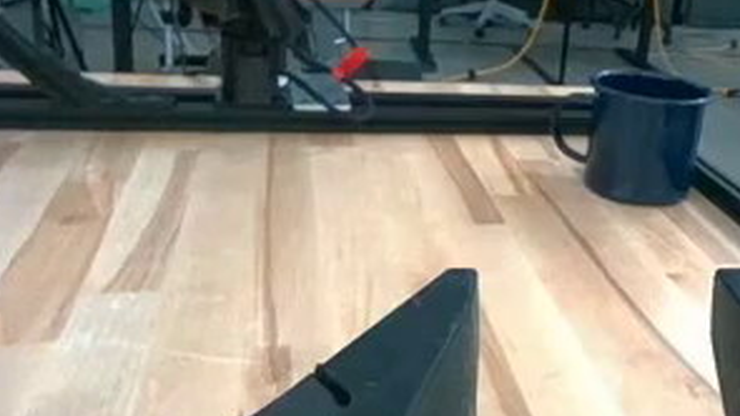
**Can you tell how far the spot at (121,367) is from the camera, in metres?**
about 0.426 m

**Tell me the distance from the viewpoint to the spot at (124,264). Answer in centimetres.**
about 52.3 cm

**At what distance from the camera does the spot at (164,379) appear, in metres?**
about 0.416 m

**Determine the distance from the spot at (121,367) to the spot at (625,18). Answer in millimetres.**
about 4391 mm

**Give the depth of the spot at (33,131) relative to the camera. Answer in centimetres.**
about 73.1 cm

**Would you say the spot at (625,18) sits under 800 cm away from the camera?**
yes

